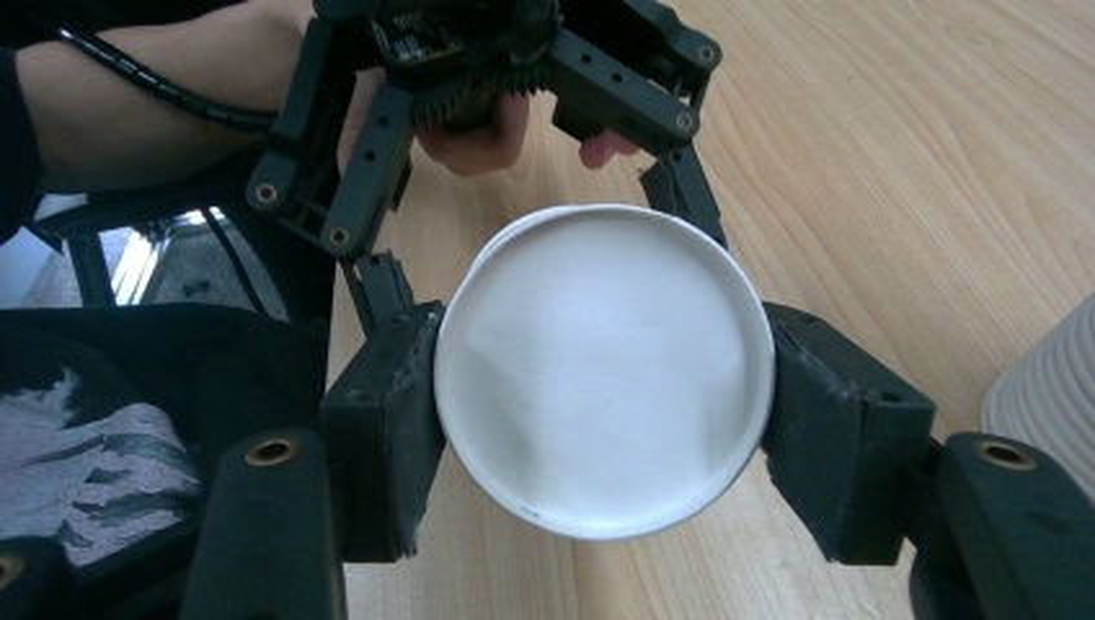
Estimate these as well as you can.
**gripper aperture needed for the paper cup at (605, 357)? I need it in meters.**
I'd say 0.053 m.

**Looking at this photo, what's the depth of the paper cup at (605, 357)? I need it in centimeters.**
Around 8.9 cm.

